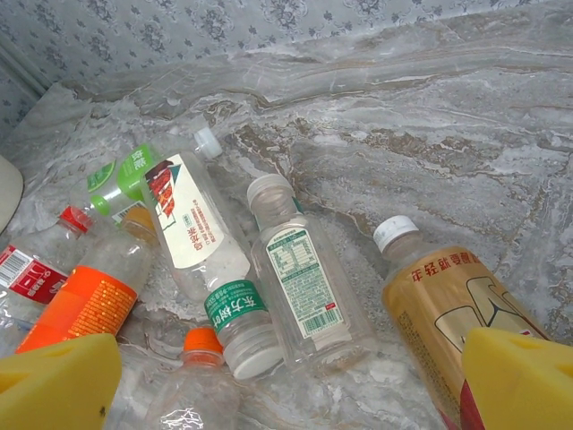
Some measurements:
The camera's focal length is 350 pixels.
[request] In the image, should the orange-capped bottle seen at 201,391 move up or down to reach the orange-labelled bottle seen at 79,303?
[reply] up
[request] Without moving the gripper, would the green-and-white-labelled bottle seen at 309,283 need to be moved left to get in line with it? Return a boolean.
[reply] true
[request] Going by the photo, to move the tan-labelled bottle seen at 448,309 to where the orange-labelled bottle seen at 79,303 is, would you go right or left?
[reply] left
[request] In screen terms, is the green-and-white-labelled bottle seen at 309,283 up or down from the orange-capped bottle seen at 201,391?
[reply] up
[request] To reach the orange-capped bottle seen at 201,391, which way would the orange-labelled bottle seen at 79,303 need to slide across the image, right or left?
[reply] right
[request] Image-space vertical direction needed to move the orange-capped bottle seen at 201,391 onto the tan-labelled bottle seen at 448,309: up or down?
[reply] up
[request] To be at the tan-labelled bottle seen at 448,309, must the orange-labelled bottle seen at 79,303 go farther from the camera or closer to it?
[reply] closer
